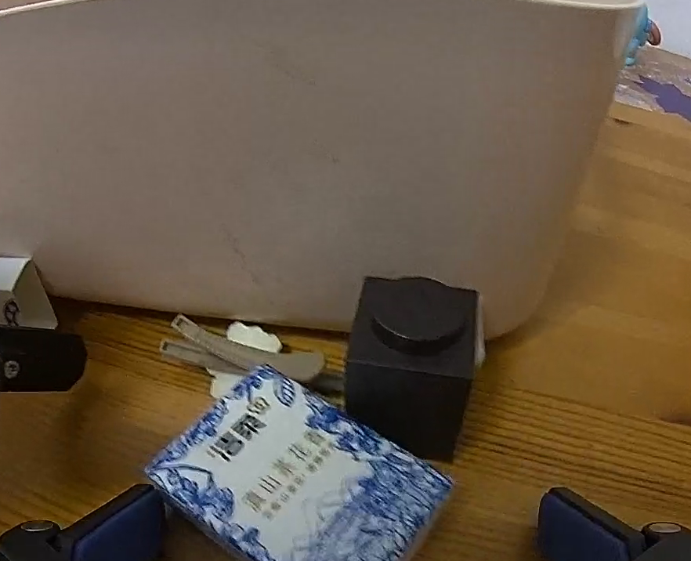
what depth is the blue-and-white patterned box at <302, 497> at
(in centimetres) Answer in JSON. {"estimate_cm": 12.5}
between the surface at <613, 247> and the surface at <319, 205> which is further from camera
Answer in JSON. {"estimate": "surface at <613, 247>"}
What is the distance between the camera and the surface at <501, 529>? (in centimetres) Answer in JSON. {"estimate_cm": 14.1}
How much extra depth does the surface at <153, 280> have over the surface at <128, 39>? (in centimetres) Answer in JSON. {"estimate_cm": 5.8}
As seen in the photo, which lies farther from the camera: the surface at <382, 48> or the surface at <551, 244>? Answer in JSON. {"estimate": "surface at <551, 244>"}
Find the real distance, not the image one, between the surface at <153, 280> and the blue-and-white patterned box at <302, 497>. (in centimetres) Answer in JSON. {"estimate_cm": 8.2}
